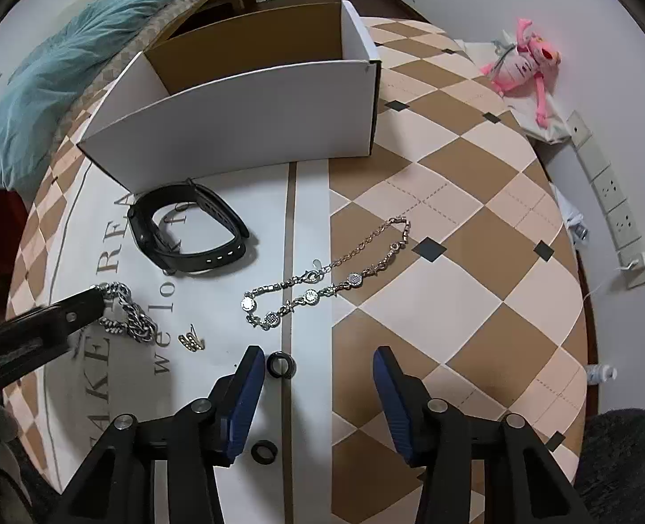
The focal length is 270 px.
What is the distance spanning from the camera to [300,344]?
129 millimetres

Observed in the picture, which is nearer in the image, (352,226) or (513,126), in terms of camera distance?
(352,226)

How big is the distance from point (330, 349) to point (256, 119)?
12.4 cm

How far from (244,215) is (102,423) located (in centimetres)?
17.5

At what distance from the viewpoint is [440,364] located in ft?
0.39

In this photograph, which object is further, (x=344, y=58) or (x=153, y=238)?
(x=344, y=58)

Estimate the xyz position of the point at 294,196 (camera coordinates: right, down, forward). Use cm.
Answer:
(-1.6, -3.8, 15.7)

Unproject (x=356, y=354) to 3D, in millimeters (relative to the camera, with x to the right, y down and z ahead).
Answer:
(16, 44, 125)

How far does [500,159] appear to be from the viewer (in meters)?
0.16

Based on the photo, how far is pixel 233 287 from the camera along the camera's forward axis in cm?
14.2

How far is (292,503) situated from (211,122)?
0.21 m

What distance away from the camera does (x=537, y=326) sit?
119 millimetres

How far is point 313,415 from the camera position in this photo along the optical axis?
0.383ft

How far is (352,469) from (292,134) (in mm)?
180

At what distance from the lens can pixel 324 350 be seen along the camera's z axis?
0.418 ft

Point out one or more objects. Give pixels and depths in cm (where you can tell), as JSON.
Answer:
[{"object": "black watch band", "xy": [189, 230]}, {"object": "fine jewelled bracelet", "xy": [327, 274]}, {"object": "black ring", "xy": [281, 366]}, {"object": "open cardboard box", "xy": [249, 114], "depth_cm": 12.5}]

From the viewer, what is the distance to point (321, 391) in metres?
0.12
